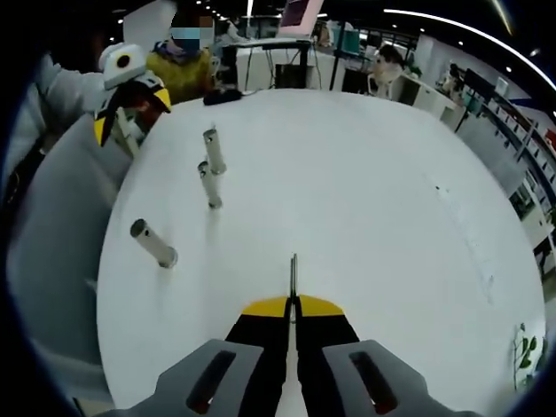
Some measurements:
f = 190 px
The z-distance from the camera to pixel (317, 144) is 317 mm.
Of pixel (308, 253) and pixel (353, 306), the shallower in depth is pixel (353, 306).
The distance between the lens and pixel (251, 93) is 476 mm.
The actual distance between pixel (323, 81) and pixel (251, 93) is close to 1572 mm.
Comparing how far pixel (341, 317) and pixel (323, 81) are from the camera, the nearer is pixel (341, 317).
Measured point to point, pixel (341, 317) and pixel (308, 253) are 118 mm apart.
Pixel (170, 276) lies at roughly 168 mm from the camera.
